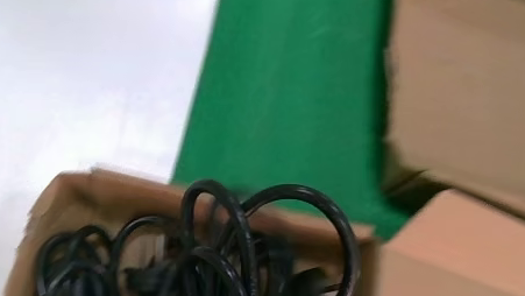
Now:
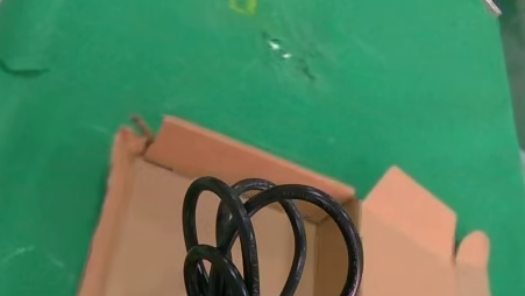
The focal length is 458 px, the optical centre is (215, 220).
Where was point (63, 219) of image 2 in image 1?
[353, 5]
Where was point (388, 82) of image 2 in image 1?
out of view
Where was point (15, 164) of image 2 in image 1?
out of view
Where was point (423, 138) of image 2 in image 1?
out of view
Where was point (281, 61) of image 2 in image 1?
out of view
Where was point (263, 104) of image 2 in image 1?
out of view
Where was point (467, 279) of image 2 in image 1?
out of view
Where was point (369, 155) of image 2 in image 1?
out of view
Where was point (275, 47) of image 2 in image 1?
out of view
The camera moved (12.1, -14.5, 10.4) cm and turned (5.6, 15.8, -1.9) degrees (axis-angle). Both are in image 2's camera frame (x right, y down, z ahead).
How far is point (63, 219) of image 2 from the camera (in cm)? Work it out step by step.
In image 1: (353, 5)
Lens distortion: small
With the camera's turn undone = (353, 5) rotated by (-5.6, -15.8, 1.9) degrees = (226, 68)
Shift in x = 226 - 63 = 163 px
Pixels from centre = 226 - 215 = 11 px
Depth = (focal length · move right - pixels from centre · move ahead) / shift = (458 · 12.1 - 11 · 10.4) / 163 = (5541.8 - 114.4) / 163 = 5427.4 / 163 = 33.3 cm
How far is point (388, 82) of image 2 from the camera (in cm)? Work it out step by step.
In image 1: out of view, so can't triangulate
Depth by eye ≈ 55.1 cm
